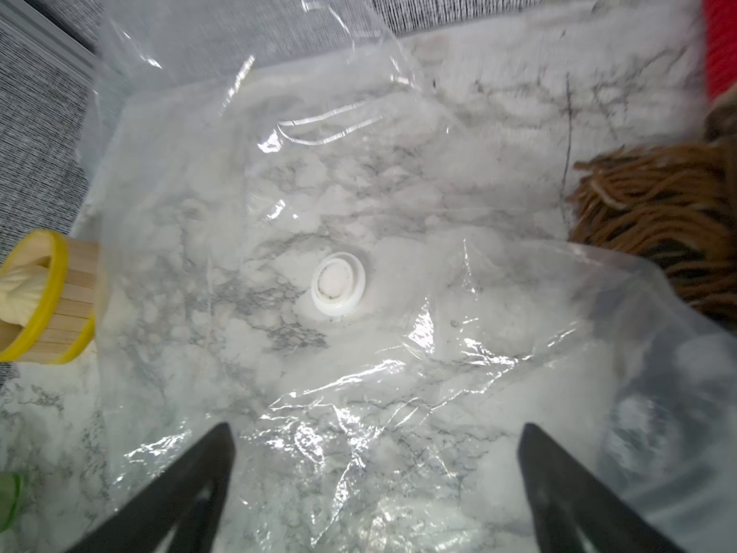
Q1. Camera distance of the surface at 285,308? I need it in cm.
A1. It's about 32.0 cm away.

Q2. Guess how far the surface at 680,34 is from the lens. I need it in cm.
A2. The depth is 22.8 cm.

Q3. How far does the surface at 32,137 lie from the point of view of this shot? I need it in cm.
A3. Close to 52.4 cm.

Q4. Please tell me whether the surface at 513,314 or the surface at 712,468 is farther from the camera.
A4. The surface at 513,314 is the more distant one.

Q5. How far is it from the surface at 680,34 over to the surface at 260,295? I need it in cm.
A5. It comes to 42.3 cm.

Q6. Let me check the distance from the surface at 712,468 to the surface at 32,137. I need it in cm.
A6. Just about 84.3 cm.

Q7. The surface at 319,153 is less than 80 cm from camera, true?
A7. Yes.

